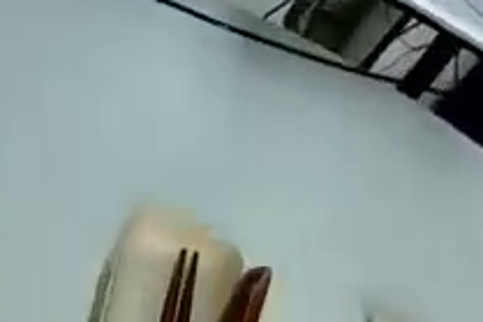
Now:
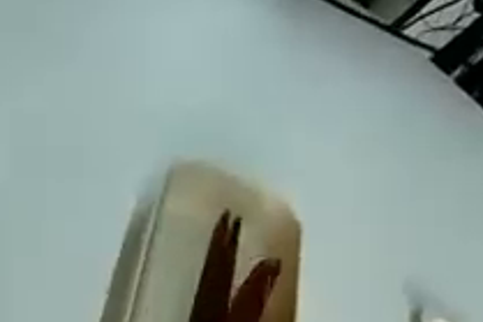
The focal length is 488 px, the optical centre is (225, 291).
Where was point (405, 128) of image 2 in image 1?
[361, 157]
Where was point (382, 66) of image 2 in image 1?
[341, 101]
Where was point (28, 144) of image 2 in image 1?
[13, 212]
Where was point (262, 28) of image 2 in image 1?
[217, 83]
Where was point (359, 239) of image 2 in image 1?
[311, 264]
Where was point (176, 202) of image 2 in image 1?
[139, 242]
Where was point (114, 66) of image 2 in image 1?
[82, 137]
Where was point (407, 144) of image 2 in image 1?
[363, 172]
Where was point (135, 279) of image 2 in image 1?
[105, 314]
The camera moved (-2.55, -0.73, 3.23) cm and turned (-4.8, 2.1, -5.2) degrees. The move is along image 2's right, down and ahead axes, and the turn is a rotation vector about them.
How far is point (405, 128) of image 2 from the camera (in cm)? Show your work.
Match in image 1: (361, 157)
Lens distortion: too large to triangulate
Estimated depth ≈ 31.2 cm
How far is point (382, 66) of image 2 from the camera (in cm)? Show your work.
Match in image 1: (341, 101)
Lens distortion: too large to triangulate
Estimated depth ≈ 34.2 cm
